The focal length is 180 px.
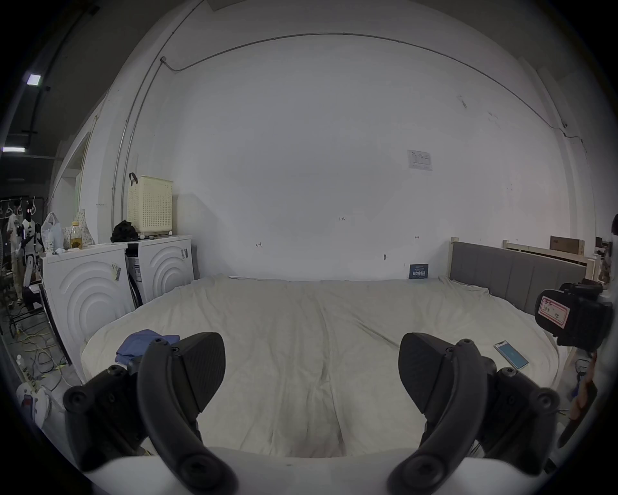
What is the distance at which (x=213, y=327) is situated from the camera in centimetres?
62.5

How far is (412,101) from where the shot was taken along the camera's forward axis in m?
1.13

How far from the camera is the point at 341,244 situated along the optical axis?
135.3cm

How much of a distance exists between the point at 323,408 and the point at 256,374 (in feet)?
0.67

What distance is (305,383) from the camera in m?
0.39

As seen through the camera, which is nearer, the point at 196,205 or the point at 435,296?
the point at 435,296

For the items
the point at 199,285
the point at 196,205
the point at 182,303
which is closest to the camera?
the point at 182,303

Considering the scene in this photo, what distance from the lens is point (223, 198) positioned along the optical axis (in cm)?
140.9

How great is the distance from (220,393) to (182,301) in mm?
683

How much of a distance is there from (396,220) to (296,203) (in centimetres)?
77.1

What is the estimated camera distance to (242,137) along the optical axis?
1.33m

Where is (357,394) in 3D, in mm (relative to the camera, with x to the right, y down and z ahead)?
(117, 358, 344)

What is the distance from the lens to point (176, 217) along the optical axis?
4.846ft

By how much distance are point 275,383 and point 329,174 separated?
1.31 metres

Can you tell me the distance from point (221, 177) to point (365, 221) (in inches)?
49.11

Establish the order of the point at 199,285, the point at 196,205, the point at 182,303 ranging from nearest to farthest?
the point at 182,303
the point at 199,285
the point at 196,205

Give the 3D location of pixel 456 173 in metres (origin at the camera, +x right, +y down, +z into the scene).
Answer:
(1.293, -0.656, 1.179)

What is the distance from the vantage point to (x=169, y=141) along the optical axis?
1395 millimetres

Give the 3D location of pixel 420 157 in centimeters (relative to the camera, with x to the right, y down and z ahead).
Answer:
(91.4, -74.5, 120.6)

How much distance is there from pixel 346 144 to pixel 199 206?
1364 millimetres

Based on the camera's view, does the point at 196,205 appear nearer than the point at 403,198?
No

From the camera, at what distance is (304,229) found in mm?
1370

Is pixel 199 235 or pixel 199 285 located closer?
pixel 199 285
